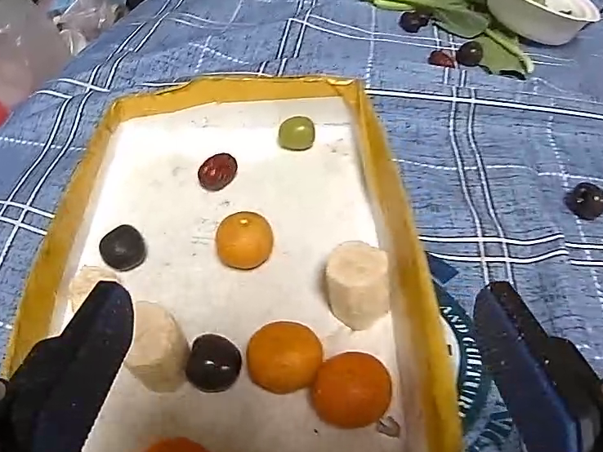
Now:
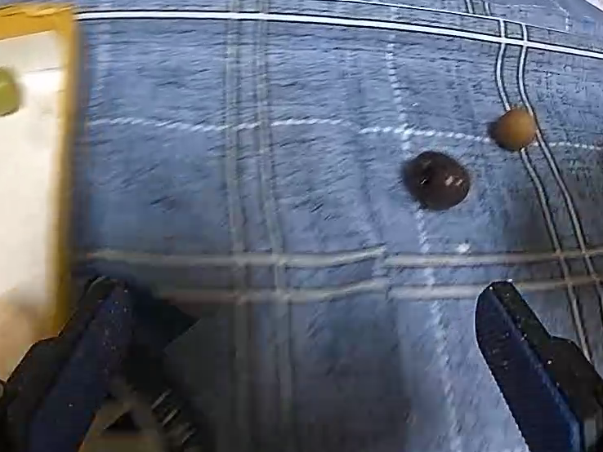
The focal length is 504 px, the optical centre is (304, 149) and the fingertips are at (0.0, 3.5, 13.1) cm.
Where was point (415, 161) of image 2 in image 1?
[574, 191]
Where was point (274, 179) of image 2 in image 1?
[492, 198]
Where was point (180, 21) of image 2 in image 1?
[419, 101]
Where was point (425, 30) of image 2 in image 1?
[571, 113]
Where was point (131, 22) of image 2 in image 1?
[386, 98]
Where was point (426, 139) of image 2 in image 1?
[577, 180]
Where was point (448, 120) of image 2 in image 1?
[589, 170]
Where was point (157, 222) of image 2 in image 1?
[427, 218]
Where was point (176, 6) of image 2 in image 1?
[419, 90]
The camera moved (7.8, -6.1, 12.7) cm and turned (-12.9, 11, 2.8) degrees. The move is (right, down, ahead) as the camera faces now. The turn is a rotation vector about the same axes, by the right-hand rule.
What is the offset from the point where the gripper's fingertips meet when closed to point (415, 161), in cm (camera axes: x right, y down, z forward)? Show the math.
In image 1: (574, 191)
Lens distortion: noticeable, but triangulation still works here
Corrected for the turn = (574, 191) rotated by (12.9, -11, -2.8) degrees = (460, 68)
Shift in y = 68 - 161 = -93 px
Pixels from centre = 68 - 149 = -81 px
Depth = (focal length × move down - pixels from centre × move ahead) / shift = (504 × (-6.1) - (-81) × 12.7) / (-93) = (-3074.4 - (-1028.7)) / (-93) = -2045.7 / (-93) = 22.0 cm
Right of the camera = (x - centre x) × depth / focal length = (415 - 304) × 22.0 / 504 = 4.8 cm
Down from the camera = (y - centre y) × depth / focal length = (161 - 149) × 22.0 / 504 = 0.5 cm
Offset = (right, down, depth) - fingertips = (4.8, 0.5, 22.0) - (0.0, 3.5, 13.1) = (4.8, -3.0, 8.9) cm
If I closed now, would that point be between the fingertips? no
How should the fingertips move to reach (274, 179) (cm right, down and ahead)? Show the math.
In image 1: (492, 198)
Lens distortion: too large to triangulate
Depth ≈ 22.1 cm
Right of the camera = (x - centre x) × depth / focal length = (274 - 304) × 22.1 / 504 = -1.3 cm
Down from the camera = (y - centre y) × depth / focal length = (179 - 149) × 22.1 / 504 = 1.3 cm
Offset = (right, down, depth) - fingertips = (-1.3, 1.3, 22.1) - (0.0, 3.5, 13.1) = (-1.3, -2.2, 9.0) cm
If I closed now, would that point be between the fingertips? no
